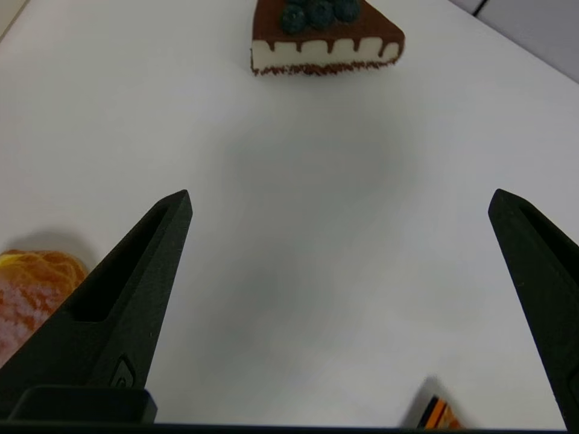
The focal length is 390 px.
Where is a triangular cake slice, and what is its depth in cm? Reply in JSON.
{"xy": [359, 44], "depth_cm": 23.1}
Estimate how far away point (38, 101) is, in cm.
26.3
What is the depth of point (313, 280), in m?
0.262
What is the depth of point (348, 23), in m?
0.224
